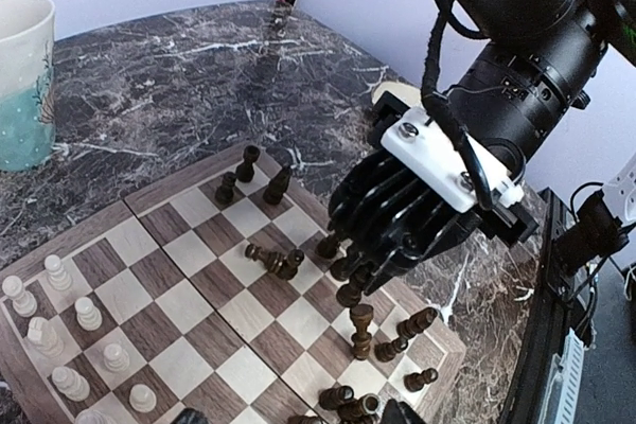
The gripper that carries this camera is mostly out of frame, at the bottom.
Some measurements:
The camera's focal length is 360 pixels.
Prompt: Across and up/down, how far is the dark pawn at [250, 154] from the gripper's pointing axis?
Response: Left: 0.035 metres, then up: 0.024 metres.

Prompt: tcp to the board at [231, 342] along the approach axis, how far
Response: 0.117 metres.

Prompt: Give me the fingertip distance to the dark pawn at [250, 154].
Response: 0.242 metres.

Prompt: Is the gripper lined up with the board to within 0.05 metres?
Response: No.

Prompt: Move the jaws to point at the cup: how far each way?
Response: Left: 0.202 metres, then up: 0.115 metres.

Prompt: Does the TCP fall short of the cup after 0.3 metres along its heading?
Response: No.

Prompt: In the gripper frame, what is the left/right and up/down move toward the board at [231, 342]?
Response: Left: 0.040 metres, then down: 0.074 metres.

